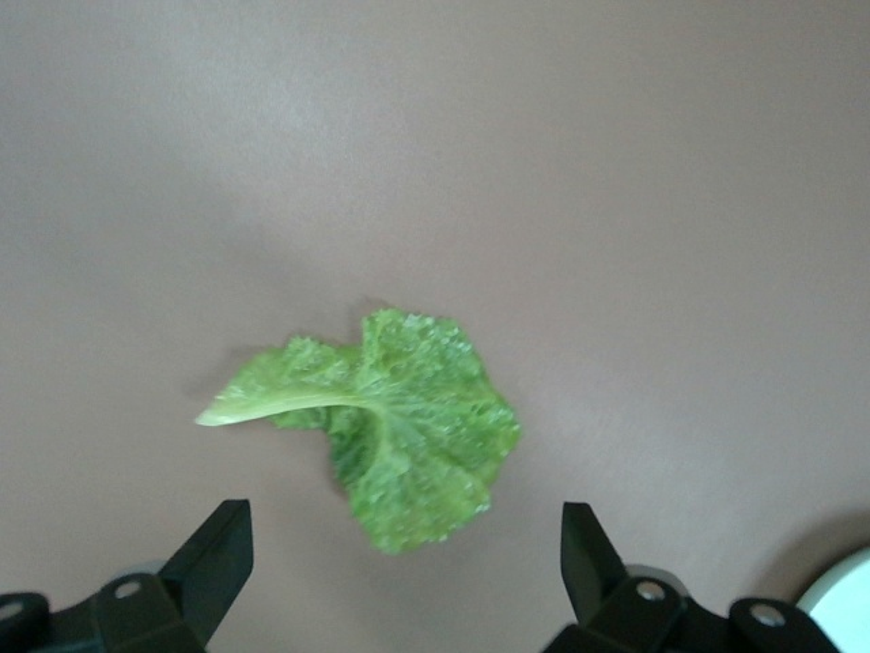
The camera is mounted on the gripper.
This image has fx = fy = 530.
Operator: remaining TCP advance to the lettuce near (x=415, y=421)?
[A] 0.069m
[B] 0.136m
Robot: B
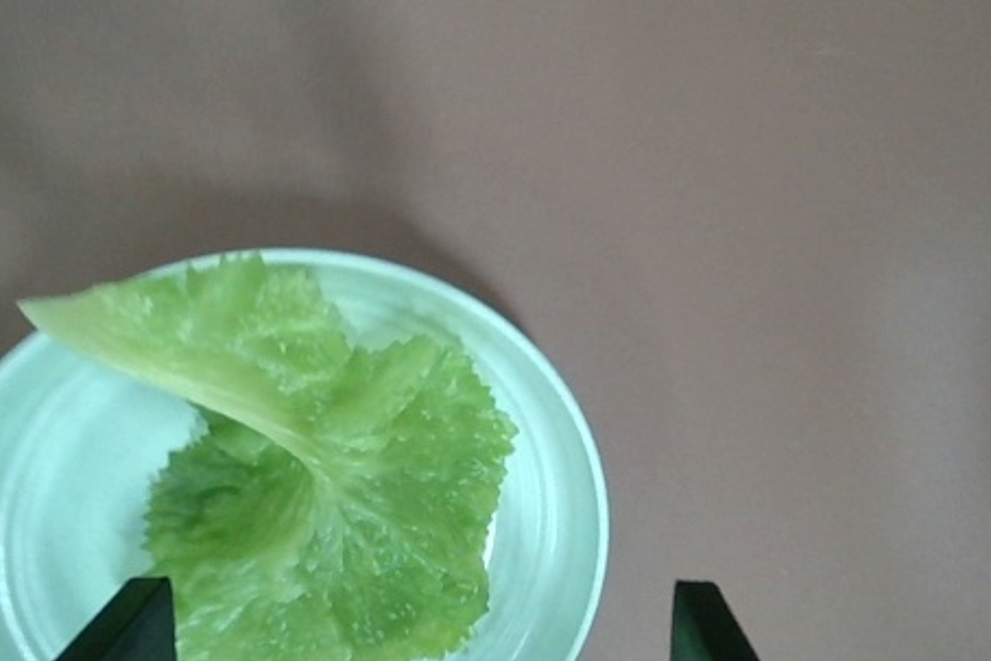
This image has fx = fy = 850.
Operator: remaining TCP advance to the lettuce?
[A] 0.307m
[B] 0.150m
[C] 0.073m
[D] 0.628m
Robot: C
